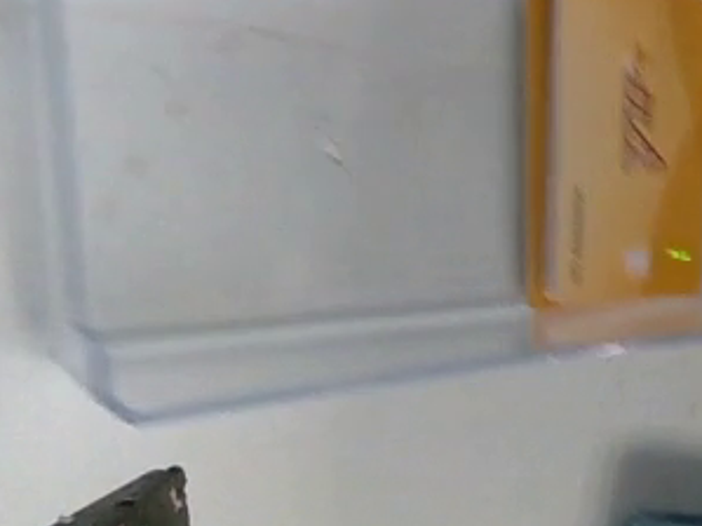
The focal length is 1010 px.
Compare the spot at pixel (470, 95) with the spot at pixel (64, 313): which one is closer to the camera?
A: the spot at pixel (64, 313) B: the spot at pixel (470, 95)
A
Compare the spot at pixel (515, 508) with the spot at pixel (55, 69): which one is closer to the camera?
A: the spot at pixel (55, 69) B: the spot at pixel (515, 508)
A
Give an estimate of the distance between the spot at pixel (55, 69) and the spot at pixel (515, 508).
A: 8.7 centimeters B: 4.7 centimeters C: 16.1 centimeters
C
Depth estimate for the spot at pixel (151, 247), please.
A: 39.2 centimeters B: 23.1 centimeters
B
how far away is the spot at pixel (200, 207) from the camera in this shot
A: 23.5 centimeters B: 85.8 centimeters C: 44.9 centimeters
A
Estimate the camera's range to the spot at pixel (372, 506).
A: 54.9 centimeters B: 12.1 centimeters C: 25.7 centimeters
C
Measure the spot at pixel (151, 247) to the spot at pixel (470, 95), straight line.
A: 9.0 centimeters B: 4.9 centimeters
A
From the spot at pixel (200, 207), how far is the spot at pixel (64, 313)?
A: 2.5 centimeters B: 3.7 centimeters
B
